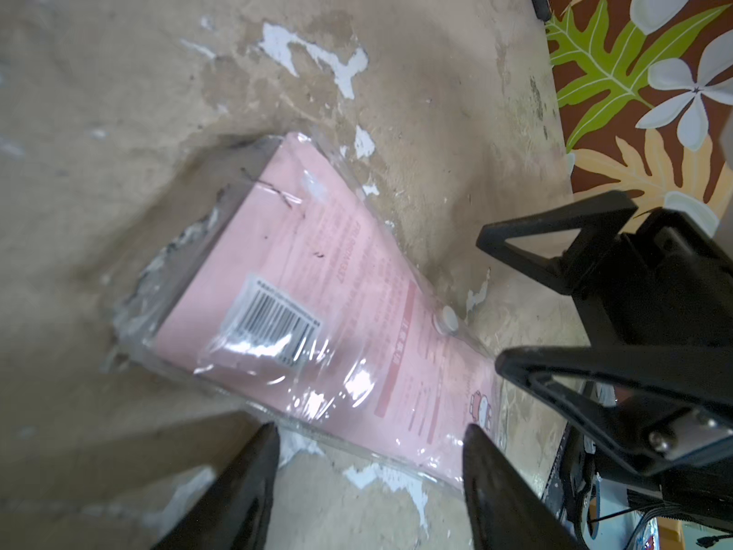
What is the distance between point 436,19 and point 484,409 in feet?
0.822

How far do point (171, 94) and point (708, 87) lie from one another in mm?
719

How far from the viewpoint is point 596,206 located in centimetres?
16.5

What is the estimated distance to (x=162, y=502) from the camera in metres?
0.079

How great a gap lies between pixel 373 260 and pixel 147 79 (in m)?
0.089

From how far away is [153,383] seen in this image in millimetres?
80

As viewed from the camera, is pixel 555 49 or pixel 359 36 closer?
pixel 359 36

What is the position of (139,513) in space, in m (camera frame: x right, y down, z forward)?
(-0.054, 0.053, 0.076)

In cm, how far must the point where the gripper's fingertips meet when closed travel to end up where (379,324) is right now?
4.3

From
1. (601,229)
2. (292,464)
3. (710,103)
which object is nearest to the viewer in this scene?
(292,464)

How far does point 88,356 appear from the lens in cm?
7.2

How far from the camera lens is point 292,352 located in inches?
3.83

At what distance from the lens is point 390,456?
12.9 centimetres

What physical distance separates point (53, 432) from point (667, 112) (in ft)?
2.477

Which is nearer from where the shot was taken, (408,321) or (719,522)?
(408,321)

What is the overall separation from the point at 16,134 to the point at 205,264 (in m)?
0.044

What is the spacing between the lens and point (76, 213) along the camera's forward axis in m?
0.073

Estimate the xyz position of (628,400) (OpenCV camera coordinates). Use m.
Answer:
(0.114, 0.051, 0.132)

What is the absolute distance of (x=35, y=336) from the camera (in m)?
0.066

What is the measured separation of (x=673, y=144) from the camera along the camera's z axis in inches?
19.31

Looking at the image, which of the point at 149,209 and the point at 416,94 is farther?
the point at 416,94

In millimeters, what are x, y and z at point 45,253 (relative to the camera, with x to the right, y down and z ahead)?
(-70, -4, 69)

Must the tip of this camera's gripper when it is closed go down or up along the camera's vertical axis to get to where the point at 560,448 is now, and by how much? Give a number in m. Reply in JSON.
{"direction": "down", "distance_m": 0.122}

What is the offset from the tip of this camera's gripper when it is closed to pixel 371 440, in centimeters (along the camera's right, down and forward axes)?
(0.0, 1.1, 2.5)

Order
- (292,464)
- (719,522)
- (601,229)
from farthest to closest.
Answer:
(719,522), (601,229), (292,464)

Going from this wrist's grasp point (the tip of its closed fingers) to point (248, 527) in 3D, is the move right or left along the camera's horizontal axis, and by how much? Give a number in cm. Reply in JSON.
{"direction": "left", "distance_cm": 3.3}

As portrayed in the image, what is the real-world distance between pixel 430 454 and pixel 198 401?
0.345 feet
